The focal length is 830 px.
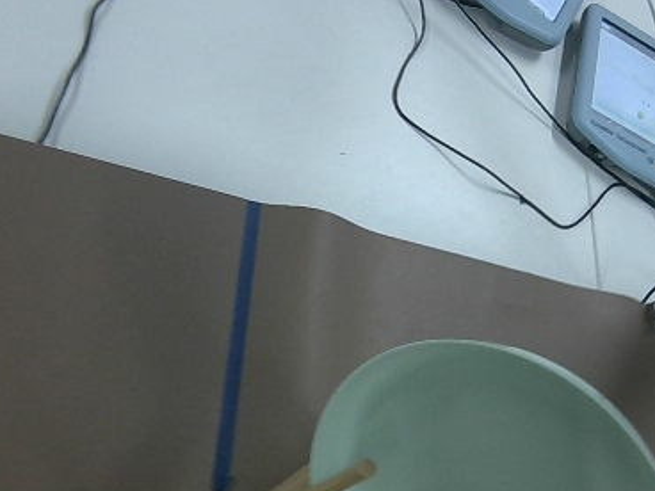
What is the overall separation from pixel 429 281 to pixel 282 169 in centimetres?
19.6

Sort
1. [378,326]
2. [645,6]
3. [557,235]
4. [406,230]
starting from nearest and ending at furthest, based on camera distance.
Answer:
[378,326]
[406,230]
[557,235]
[645,6]

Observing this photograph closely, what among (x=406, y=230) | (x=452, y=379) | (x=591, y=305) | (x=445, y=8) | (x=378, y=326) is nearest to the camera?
(x=452, y=379)

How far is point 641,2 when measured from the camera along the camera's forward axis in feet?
3.630

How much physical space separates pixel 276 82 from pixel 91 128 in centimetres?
18.1

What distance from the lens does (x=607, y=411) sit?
1.085 feet

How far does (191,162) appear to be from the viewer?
714 mm

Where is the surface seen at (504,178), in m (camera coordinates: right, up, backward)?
(0.185, 0.070, -0.856)

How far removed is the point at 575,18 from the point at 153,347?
0.746 meters

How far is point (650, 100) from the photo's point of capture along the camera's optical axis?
0.970m

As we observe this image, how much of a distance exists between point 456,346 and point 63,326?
25.4cm

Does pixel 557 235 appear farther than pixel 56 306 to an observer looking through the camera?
Yes

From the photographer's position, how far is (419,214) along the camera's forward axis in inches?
31.05

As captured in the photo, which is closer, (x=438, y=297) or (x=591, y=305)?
(x=438, y=297)

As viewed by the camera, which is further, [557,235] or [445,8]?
[445,8]

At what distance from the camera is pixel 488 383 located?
0.372 metres

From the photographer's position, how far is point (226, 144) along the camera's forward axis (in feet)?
2.413

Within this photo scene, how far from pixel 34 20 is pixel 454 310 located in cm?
41.8

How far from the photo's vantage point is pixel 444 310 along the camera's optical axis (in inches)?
24.26

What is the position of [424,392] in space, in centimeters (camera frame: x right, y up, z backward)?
(4.6, -7.1, -39.3)

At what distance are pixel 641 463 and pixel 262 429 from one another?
0.835 feet

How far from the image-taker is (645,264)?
88.8cm

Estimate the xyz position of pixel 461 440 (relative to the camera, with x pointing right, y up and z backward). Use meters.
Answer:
(0.064, -0.094, -0.392)
